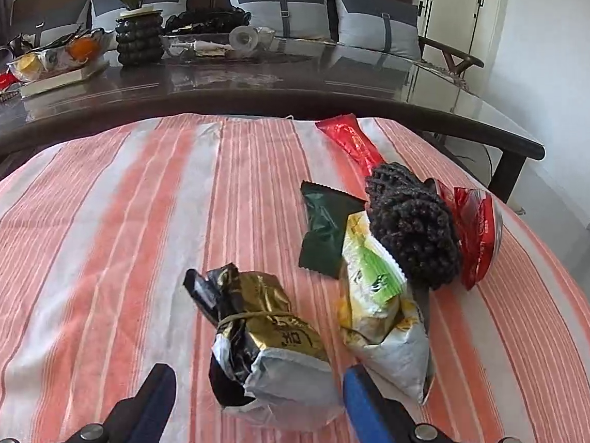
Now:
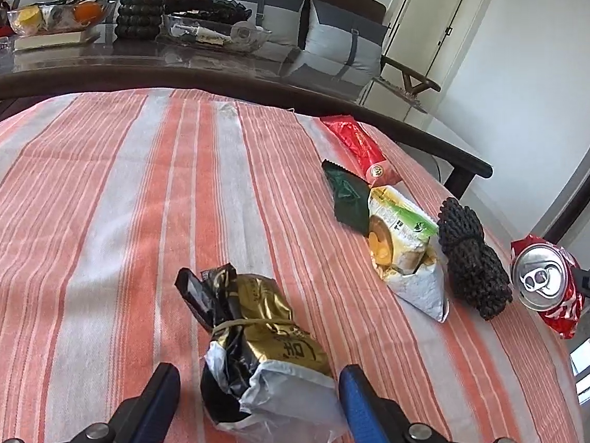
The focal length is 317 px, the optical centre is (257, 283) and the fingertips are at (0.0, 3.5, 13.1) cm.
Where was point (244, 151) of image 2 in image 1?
[210, 186]
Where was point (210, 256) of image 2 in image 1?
[130, 332]
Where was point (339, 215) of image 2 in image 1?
[305, 257]
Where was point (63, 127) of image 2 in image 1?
[40, 188]
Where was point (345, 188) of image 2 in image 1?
[322, 217]
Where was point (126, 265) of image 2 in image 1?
[54, 348]
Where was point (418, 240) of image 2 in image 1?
[375, 303]
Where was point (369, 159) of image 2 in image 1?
[368, 167]
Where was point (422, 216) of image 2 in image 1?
[387, 262]
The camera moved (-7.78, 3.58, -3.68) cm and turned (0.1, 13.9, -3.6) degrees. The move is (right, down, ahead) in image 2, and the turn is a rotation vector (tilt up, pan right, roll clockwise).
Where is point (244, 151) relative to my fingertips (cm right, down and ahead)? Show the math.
In image 1: (210, 186)
Lens distortion: small
Corrected for the turn = (210, 186) rotated by (-0.1, -13.9, 3.6) degrees = (134, 175)
Disparity in x = 134 − 244 = -110 px
Pixels from centre = 134 − 257 = -123 px
Depth = (focal length × move right − pixels from centre × move ahead) / disparity = (317 × (-7.78) − (-123) × (-3.68)) / (-110) = (-2466.26 − 452.64) / (-110) = -2918.9 / (-110) = 26.5 cm
Right of the camera ≈ -1.2 cm
Down from the camera ≈ -11.7 cm
Offset = (right, down, depth) − fingertips = (-1.2, -11.7, 26.5) − (0.0, 3.5, 13.1) = (-1.2, -15.2, 13.4) cm
Between the fingers? no
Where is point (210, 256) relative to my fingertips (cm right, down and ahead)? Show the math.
In image 1: (130, 332)
Lens distortion: small
Corrected for the turn = (130, 332) rotated by (-0.1, -13.9, 3.6) degrees = (25, 328)
Disparity in x = 25 − 210 = -185 px
Pixels from centre = 25 − 257 = -232 px
Depth = (focal length × move right − pixels from centre × move ahead) / disparity = (317 × (-7.78) − (-232) × (-3.68)) / (-185) = (-2466.26 − 853.76) / (-185) = -3320.02 / (-185) = 17.9 cm
Right of the camera = (x − centre x) × depth / focal length = (210 − 257) × 17.9 / 317 = -2.7 cm
Down from the camera = (y − centre y) × depth / focal length = (256 − 283) × 17.9 / 317 = -1.5 cm
Offset = (right, down, depth) − fingertips = (-2.7, -1.5, 17.9) − (0.0, 3.5, 13.1) = (-2.7, -5.0, 4.8) cm
Between the fingers? no
